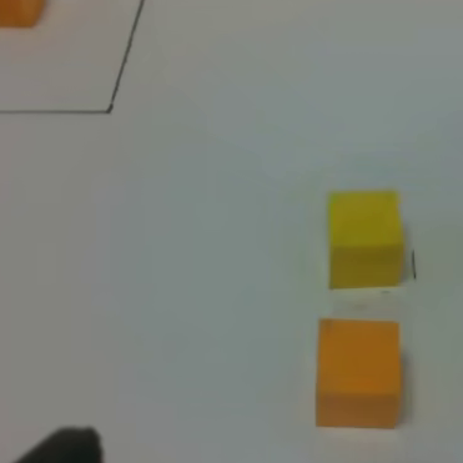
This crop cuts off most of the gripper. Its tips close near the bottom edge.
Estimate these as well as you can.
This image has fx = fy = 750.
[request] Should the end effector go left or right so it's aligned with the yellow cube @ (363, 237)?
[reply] right
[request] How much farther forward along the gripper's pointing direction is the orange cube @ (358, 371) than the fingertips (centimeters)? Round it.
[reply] 21
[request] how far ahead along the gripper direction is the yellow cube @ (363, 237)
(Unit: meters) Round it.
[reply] 0.28
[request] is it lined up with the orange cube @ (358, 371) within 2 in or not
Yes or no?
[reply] No.
